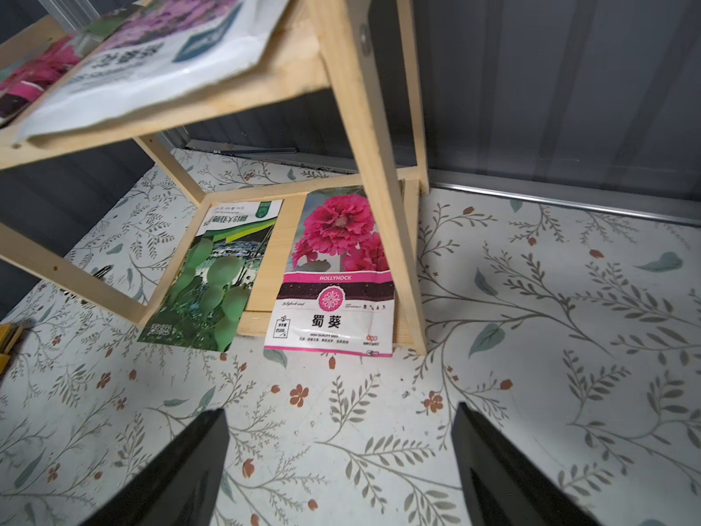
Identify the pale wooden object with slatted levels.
A small wooden shelf rack
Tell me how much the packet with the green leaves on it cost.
I can't tell what it cost, as no price can be made out in the photo.
how far the spot at (648, 33) from the spot near (336, 282)
28.1cm
the depth at the spot near (336, 282)?
27.0cm
Can you tell how far the spot at (645, 497) is from the camera?
16.6cm
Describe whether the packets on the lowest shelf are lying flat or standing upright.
They are lying flat, side by side.
Tell me which of the spot at (380, 180) and the spot at (177, 359) sits nearer to the lens.
the spot at (380, 180)
